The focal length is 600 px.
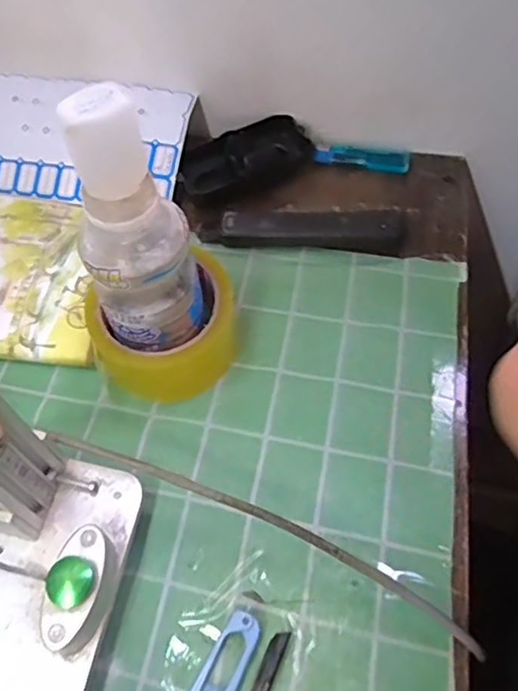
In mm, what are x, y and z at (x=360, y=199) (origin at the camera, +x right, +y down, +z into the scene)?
(83, -120, 494)

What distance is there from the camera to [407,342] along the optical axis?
42.6cm

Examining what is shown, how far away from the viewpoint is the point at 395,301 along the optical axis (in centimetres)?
44.2

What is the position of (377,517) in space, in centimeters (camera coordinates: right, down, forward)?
(6.8, 9.9, 36.8)

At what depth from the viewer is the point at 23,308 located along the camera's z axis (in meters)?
0.427

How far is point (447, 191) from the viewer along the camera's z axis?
49.2 centimetres

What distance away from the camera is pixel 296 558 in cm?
35.8

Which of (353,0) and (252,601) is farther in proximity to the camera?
(353,0)

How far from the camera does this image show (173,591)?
0.348 m

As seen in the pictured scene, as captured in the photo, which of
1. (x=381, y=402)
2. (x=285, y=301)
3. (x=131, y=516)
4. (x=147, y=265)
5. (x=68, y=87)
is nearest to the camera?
(x=147, y=265)

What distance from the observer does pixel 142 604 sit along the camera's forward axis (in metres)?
0.345

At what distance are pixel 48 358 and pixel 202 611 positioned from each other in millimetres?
192

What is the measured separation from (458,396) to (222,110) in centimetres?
30.3

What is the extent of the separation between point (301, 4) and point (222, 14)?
0.196 feet

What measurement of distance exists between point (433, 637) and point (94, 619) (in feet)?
0.581

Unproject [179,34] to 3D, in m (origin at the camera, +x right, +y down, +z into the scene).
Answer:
(-0.062, -0.245, 0.455)

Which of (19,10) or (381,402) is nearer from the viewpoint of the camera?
(381,402)

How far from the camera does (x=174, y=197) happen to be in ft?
1.552

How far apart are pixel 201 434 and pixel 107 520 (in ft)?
0.262

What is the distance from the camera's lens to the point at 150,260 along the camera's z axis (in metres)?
0.319

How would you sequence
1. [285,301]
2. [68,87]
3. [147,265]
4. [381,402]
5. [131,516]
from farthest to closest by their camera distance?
[68,87] > [285,301] > [381,402] > [131,516] > [147,265]

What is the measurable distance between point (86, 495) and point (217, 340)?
4.76 inches

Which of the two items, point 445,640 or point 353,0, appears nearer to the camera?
point 445,640
